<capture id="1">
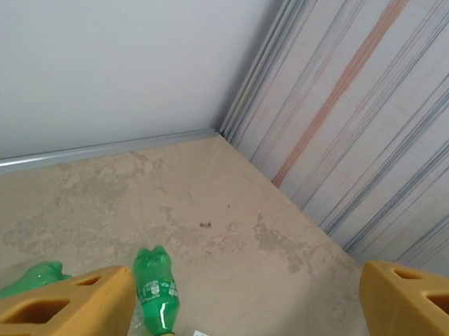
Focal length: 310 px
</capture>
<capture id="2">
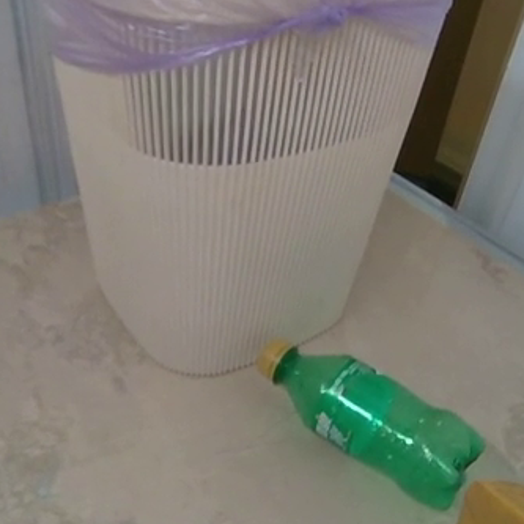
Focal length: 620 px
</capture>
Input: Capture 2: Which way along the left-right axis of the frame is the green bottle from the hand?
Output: right
